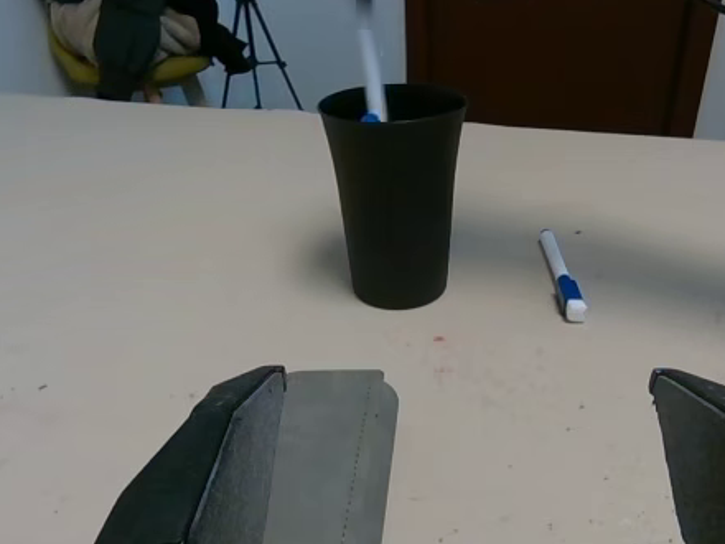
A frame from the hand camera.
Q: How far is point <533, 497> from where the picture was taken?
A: About 25.2 centimeters.
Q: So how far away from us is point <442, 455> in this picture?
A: The depth is 27.8 centimeters.
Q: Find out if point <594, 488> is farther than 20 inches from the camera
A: no
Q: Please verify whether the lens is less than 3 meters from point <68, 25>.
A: yes
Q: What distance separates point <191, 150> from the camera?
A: Somewhere near 69.4 centimeters.
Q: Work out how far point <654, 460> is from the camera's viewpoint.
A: About 26.3 centimeters from the camera.
